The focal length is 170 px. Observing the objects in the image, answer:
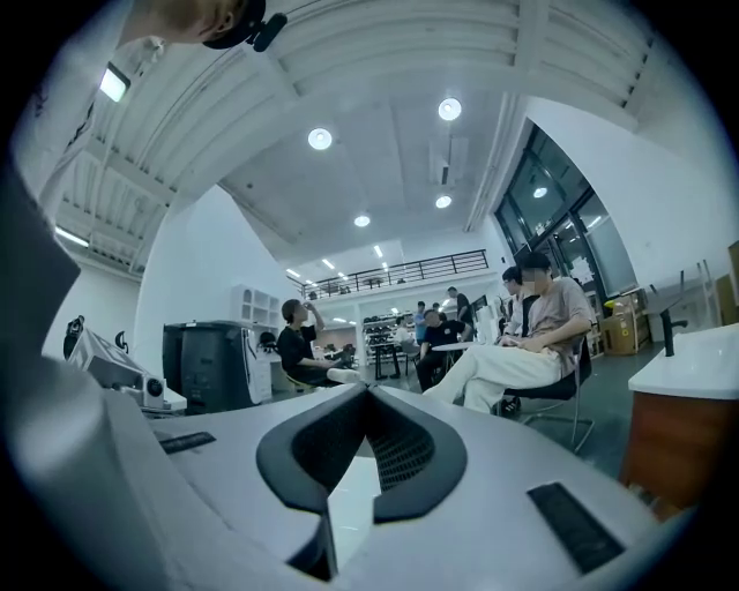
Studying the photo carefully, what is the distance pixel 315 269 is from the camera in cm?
714.1

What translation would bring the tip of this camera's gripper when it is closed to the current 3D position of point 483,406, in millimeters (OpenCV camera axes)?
(593, 532, 617)

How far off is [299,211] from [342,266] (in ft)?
8.648

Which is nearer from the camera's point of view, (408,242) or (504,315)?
(504,315)

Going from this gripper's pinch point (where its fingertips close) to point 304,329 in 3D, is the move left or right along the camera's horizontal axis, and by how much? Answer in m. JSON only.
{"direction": "left", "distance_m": 0.678}

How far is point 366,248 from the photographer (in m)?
6.702

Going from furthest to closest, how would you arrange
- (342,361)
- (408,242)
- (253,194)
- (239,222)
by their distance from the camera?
(408,242)
(253,194)
(239,222)
(342,361)

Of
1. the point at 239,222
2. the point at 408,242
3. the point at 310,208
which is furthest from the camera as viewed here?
the point at 408,242

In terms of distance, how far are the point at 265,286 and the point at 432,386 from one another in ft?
11.319

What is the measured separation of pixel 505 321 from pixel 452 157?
4833 millimetres

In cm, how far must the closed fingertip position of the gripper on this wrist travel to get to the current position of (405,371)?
384.6

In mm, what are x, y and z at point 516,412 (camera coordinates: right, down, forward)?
(1199, 969, 1014)

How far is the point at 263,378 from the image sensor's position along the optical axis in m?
2.192

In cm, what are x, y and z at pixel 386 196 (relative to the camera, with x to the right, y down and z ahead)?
(52.9, -339.3, 552.5)

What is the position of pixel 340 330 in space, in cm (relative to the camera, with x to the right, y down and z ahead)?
(-118.6, 137.4, 655.8)

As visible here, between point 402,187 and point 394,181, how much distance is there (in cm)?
37.1

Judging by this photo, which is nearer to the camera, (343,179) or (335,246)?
(343,179)

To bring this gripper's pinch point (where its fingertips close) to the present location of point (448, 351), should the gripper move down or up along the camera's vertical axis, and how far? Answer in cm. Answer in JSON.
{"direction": "down", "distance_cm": 44.5}

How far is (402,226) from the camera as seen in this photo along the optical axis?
6.386m

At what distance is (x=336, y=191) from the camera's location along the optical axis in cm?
513.7

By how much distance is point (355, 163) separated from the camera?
4.299 m

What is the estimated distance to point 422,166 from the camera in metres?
4.419

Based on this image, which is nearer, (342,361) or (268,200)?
(342,361)

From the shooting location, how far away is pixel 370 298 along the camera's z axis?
6186 mm

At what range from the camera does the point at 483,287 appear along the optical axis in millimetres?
5823

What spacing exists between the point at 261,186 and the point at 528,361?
264.37 inches

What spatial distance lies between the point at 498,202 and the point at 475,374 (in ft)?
19.866
